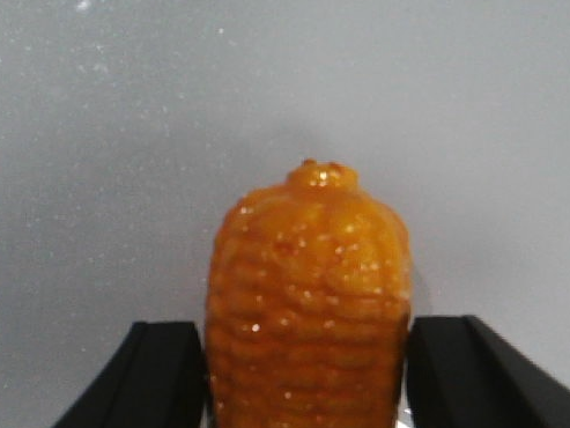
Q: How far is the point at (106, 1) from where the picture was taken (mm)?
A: approximately 146 millimeters
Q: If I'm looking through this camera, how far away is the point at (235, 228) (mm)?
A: approximately 104 millimeters
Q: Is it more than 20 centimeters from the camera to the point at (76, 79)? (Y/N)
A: N
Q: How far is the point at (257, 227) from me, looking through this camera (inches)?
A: approximately 4.0 inches
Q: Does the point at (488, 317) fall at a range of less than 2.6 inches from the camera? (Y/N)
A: N
